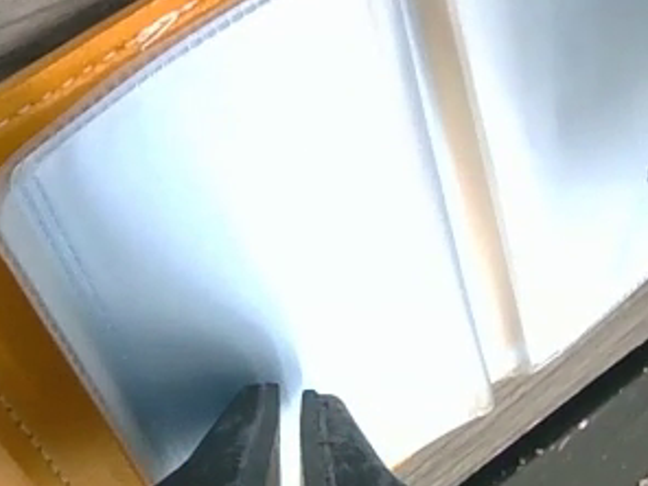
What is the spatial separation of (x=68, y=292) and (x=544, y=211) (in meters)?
0.09

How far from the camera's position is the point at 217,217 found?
13.0 cm

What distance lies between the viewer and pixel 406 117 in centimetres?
14.4

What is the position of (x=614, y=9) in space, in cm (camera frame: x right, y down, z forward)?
(4.8, -3.9, 16.1)

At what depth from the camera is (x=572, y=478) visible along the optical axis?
0.23m

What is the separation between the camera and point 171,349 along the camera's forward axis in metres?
0.13

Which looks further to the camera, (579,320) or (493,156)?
(579,320)

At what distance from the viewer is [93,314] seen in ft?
0.40

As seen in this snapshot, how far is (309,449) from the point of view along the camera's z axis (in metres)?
0.12

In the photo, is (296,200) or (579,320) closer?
(296,200)

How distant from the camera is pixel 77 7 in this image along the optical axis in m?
0.12

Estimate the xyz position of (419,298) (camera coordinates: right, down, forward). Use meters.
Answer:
(0.016, 0.010, 0.160)

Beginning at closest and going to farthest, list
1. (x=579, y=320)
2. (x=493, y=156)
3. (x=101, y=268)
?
(x=101, y=268), (x=493, y=156), (x=579, y=320)

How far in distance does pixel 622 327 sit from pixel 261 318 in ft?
0.38

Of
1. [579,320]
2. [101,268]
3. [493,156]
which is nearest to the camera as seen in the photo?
[101,268]

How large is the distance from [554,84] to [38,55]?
85 millimetres

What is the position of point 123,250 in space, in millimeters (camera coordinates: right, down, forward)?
(-26, 1, 123)

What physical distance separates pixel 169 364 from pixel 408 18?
0.06 m

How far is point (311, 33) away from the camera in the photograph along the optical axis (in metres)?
0.13

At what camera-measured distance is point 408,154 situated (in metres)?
0.15

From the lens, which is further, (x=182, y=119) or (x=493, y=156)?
(x=493, y=156)

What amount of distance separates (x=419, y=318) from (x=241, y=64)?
2.26 inches
